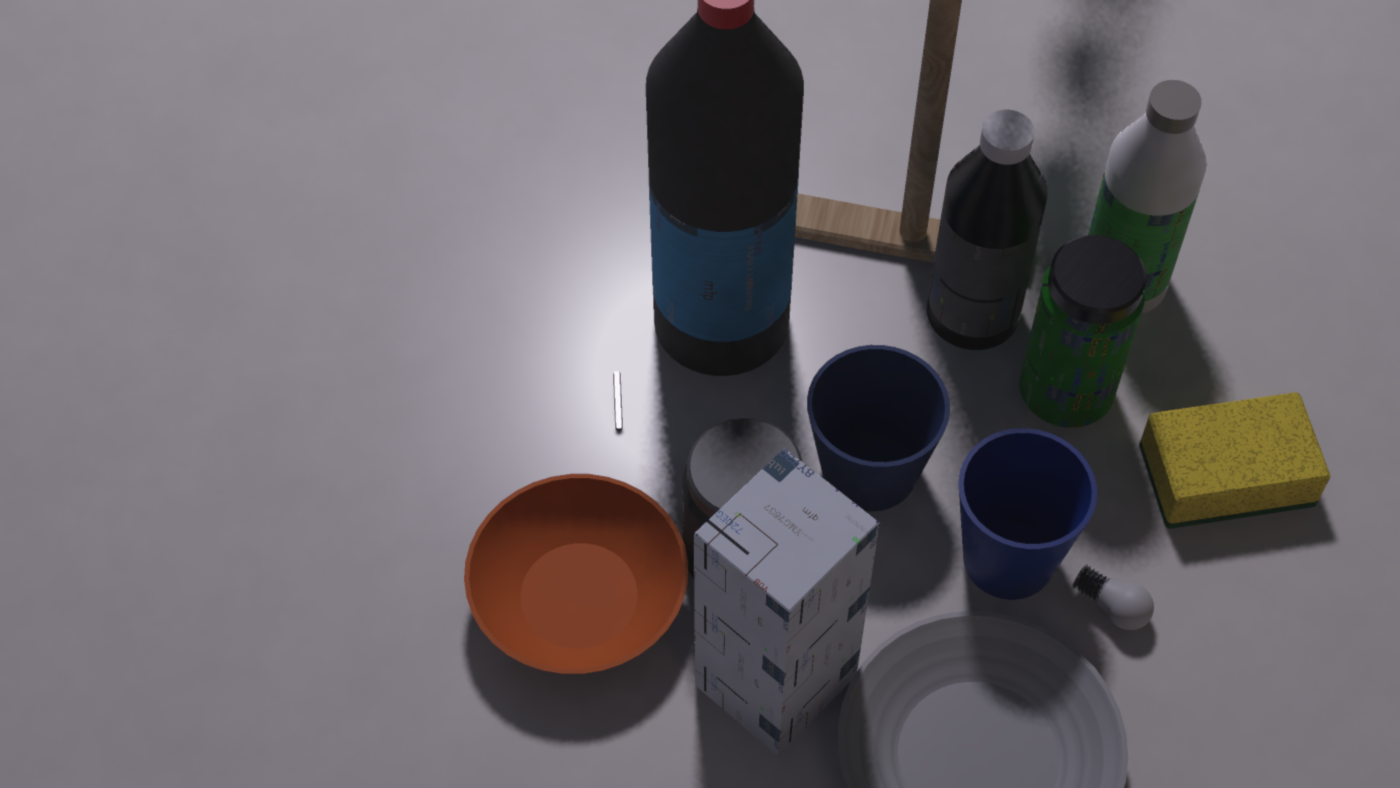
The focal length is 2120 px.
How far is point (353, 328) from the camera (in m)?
1.369
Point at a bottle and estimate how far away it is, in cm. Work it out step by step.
Pixel: (987, 236)
Edges: (940, 221), (1038, 237)
Size in the image = sqrt((1038 - 940)**2 + (237 - 221)**2) = 99 px
Actual size ~ 5.9 cm
Distance from the camera = focal length * actual size / size in the image = 2120 * 5.9 / 99 = 126.3 cm
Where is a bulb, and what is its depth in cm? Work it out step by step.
Pixel: (1117, 598)
Edges: (1075, 579), (1151, 617)
Size in the image = sqrt((1151 - 1075)**2 + (617 - 579)**2) = 85 px
Actual size ~ 4.9 cm
Distance from the camera = focal length * actual size / size in the image = 2120 * 4.9 / 85 = 122.2 cm
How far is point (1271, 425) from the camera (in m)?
1.287
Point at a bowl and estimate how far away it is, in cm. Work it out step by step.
Pixel: (576, 573)
Edges: (576, 474), (576, 673)
Size in the image = 673 - 474 = 199 px
Actual size ~ 12.2 cm
Distance from the camera = focal length * actual size / size in the image = 2120 * 12.2 / 199 = 130.0 cm
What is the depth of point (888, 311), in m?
1.376
